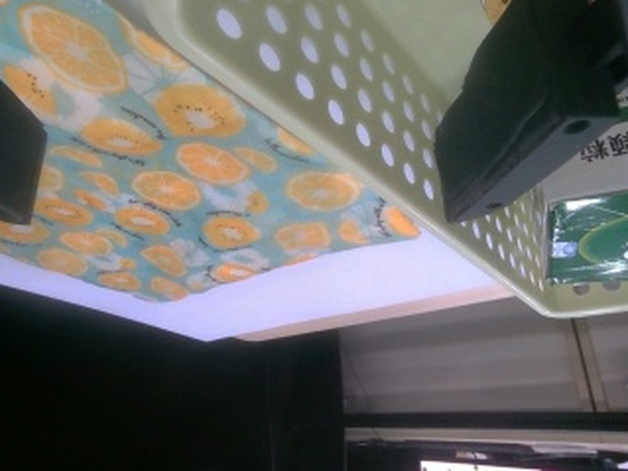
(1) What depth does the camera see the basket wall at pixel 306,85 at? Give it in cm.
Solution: 13.0
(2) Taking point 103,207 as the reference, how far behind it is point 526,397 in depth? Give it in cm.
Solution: 104.9
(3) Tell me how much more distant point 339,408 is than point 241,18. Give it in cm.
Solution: 144.8
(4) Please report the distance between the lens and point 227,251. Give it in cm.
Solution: 39.2
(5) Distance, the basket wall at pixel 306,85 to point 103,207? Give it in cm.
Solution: 27.0
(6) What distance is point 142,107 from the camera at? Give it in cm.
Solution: 23.9
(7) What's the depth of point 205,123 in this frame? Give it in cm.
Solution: 24.6
